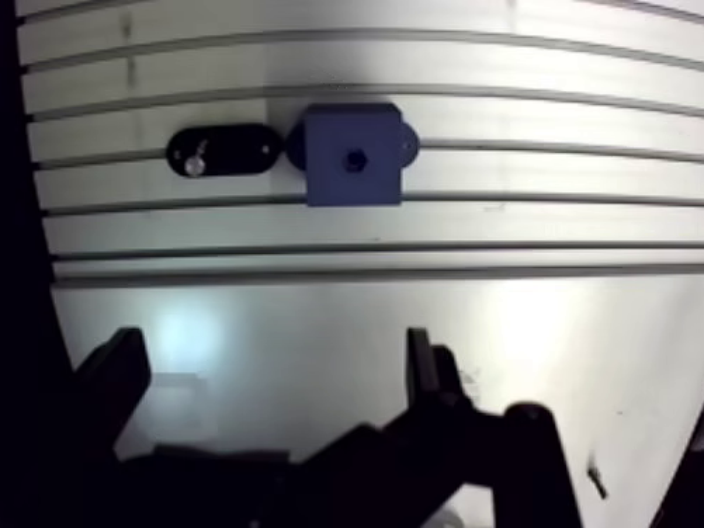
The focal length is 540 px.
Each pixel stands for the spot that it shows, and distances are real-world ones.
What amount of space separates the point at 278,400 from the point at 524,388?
0.28 metres

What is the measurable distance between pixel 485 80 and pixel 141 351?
396mm

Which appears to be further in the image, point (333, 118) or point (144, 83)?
point (144, 83)

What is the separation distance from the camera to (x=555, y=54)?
1.456 ft

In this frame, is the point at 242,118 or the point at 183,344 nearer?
the point at 242,118

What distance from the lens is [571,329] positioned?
54.6cm

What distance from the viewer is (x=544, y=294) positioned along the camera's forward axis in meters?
0.53

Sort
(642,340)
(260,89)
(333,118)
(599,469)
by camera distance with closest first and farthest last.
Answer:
(333,118) < (260,89) < (642,340) < (599,469)

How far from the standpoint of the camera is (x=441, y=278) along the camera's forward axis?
0.52m

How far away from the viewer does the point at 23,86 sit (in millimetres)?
439

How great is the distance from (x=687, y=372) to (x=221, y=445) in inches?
22.98

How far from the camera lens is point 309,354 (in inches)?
21.70

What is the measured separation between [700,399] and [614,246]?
0.918ft

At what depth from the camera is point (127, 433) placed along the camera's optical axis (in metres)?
0.59

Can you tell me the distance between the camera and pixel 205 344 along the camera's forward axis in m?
0.54

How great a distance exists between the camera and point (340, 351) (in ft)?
1.81

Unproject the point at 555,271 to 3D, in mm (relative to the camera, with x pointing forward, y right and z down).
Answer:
(526, 209, 7)

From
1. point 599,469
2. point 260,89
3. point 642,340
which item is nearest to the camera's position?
point 260,89

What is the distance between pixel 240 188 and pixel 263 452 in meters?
0.31

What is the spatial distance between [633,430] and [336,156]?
1.698ft

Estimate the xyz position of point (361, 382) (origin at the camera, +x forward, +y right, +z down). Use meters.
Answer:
(0.566, 0.010, 0.126)

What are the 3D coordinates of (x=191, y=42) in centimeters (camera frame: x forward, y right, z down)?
(44.2, -14.5, -20.0)
